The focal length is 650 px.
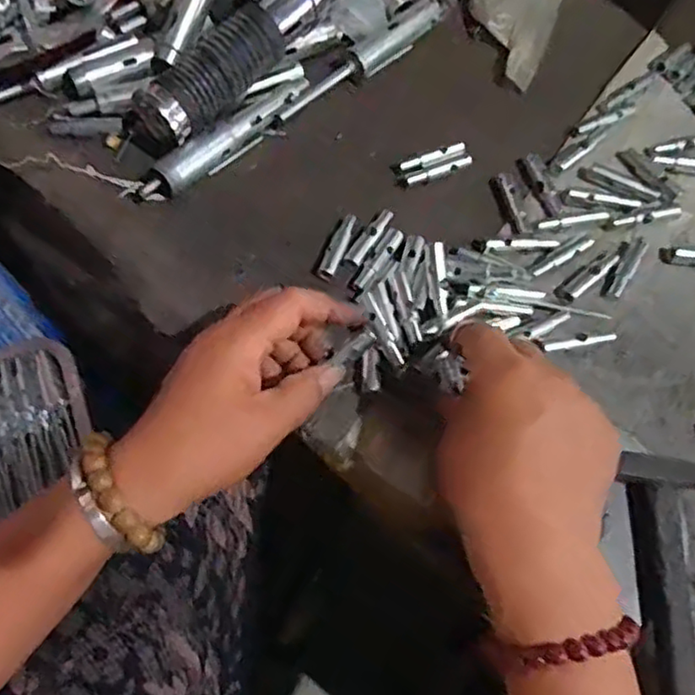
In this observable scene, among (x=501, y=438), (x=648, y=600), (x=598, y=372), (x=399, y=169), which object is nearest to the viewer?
(x=501, y=438)

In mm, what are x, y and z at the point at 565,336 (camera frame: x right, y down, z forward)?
(139, -6, 437)

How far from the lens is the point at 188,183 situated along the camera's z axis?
0.45 m

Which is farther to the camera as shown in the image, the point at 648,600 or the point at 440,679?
the point at 440,679

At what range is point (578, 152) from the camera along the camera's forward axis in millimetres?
508

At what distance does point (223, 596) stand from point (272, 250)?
25.1 centimetres

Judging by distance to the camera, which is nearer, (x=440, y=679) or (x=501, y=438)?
(x=501, y=438)

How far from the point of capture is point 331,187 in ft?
1.56

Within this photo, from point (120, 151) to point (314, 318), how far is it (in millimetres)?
222

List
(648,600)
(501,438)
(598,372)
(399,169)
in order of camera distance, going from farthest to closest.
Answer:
1. (399,169)
2. (598,372)
3. (648,600)
4. (501,438)

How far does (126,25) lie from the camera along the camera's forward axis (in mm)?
506

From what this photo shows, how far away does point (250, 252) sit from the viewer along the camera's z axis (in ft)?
1.48

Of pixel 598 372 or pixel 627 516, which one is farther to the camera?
pixel 598 372

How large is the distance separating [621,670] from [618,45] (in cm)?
47.9

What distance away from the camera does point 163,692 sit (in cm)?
43.4

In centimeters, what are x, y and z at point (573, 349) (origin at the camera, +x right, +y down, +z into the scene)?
(14.4, 0.2, 43.4)

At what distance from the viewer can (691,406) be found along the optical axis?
1.413ft

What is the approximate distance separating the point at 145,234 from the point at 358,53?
0.706 feet

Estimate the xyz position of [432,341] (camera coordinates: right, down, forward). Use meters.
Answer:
(0.052, -0.003, 0.416)

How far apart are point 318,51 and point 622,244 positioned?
0.884 feet

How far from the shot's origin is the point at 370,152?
494 mm

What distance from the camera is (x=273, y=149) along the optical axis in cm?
48.6

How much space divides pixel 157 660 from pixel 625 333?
0.39 meters
